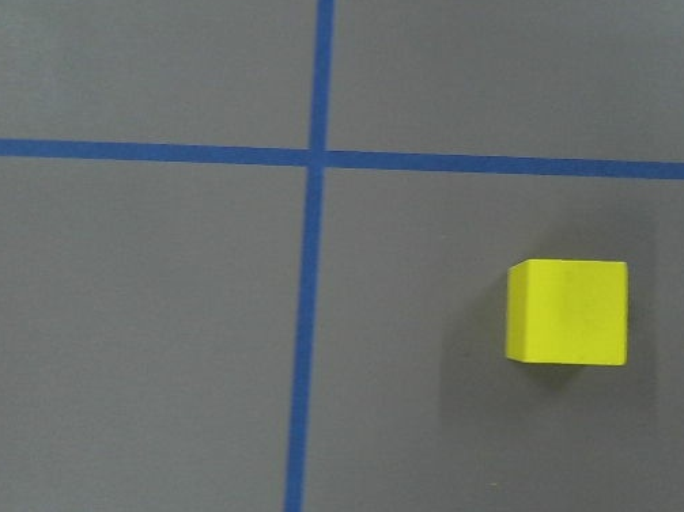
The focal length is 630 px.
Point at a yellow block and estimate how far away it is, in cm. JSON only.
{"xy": [566, 304], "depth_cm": 30.7}
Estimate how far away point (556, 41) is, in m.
0.37
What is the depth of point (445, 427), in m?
0.35
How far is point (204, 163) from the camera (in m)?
0.36
